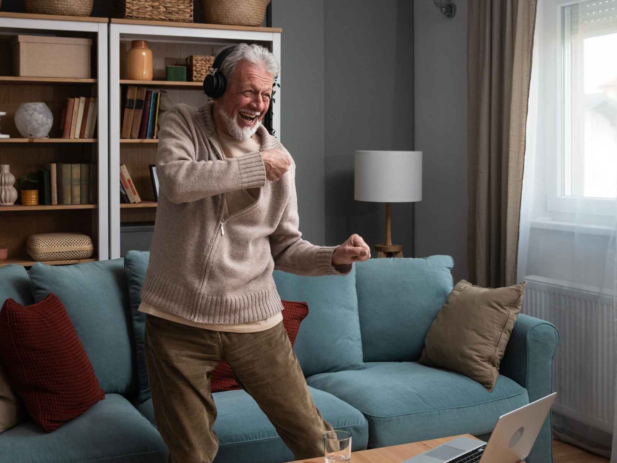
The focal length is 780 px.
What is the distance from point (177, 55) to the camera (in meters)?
4.31

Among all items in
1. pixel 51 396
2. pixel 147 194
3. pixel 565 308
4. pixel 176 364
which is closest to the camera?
pixel 176 364

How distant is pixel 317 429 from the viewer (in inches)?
83.9

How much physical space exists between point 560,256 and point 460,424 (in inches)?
51.6

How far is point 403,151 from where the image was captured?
4.71 m

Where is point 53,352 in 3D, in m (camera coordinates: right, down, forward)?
(-0.77, 0.36, 2.36)

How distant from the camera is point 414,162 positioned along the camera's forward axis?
429cm

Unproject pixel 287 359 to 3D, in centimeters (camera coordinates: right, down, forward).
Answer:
(-6, 35, 211)

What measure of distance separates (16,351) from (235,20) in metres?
2.34

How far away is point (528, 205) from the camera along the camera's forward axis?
12.4 ft

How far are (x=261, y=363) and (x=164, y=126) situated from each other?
667mm

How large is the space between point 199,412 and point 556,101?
94.8 inches

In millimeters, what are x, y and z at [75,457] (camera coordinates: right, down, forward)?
(-649, 627, 2177)

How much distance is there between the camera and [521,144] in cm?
376

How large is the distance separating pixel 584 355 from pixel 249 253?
2089mm

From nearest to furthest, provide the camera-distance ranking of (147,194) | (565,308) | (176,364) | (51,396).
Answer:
(176,364), (51,396), (565,308), (147,194)

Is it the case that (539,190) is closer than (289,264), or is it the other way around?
(289,264)

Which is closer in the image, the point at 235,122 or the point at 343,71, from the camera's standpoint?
the point at 235,122

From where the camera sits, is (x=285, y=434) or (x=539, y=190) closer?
(x=285, y=434)

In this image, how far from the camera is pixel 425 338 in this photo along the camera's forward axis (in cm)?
313

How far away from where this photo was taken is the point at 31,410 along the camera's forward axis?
231 cm

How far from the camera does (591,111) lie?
3.47m

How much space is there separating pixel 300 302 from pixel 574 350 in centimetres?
144
